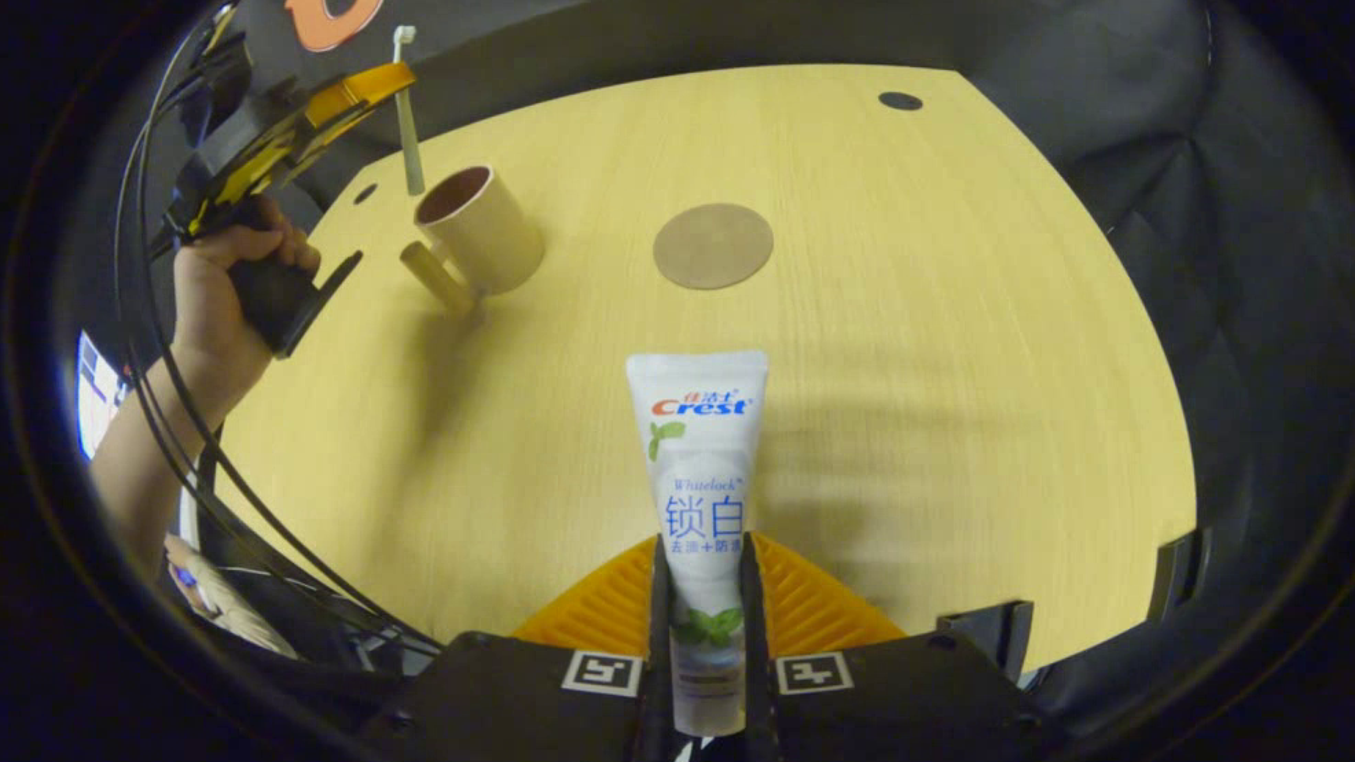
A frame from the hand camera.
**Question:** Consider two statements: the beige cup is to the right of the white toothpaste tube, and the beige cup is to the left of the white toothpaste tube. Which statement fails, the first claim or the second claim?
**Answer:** The first claim.

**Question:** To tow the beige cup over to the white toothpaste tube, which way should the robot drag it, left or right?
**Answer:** Right.

